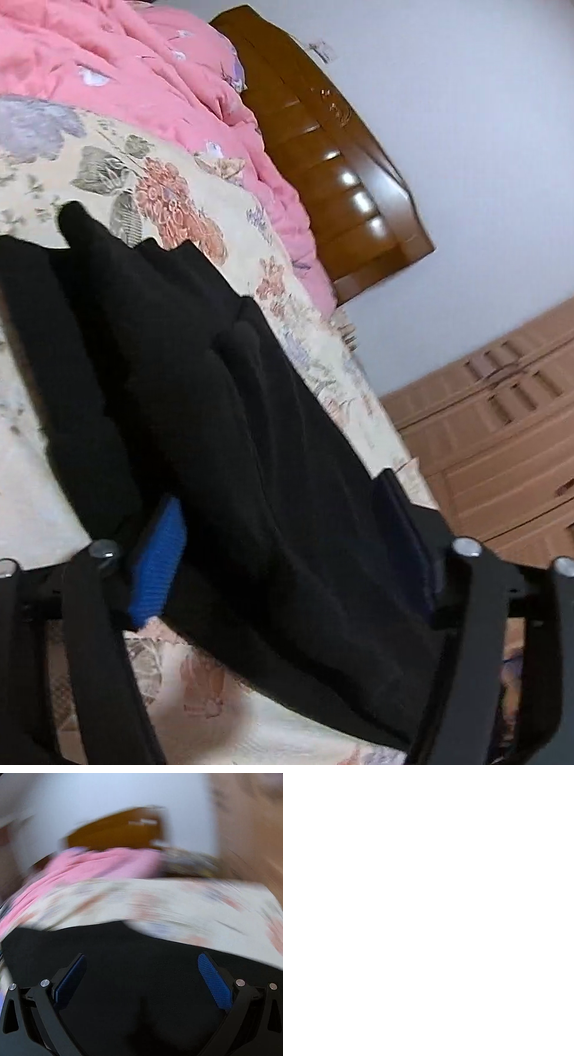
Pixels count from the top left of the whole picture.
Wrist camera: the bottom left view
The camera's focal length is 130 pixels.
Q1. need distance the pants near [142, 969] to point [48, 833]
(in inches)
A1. Approximately 125.7 inches

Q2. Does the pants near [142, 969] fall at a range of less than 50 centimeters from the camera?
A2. Yep

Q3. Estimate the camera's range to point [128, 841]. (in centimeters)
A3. Approximately 151.2 centimeters

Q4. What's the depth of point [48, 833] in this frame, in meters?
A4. Approximately 1.937 meters

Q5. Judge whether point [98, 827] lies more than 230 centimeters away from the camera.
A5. Nope

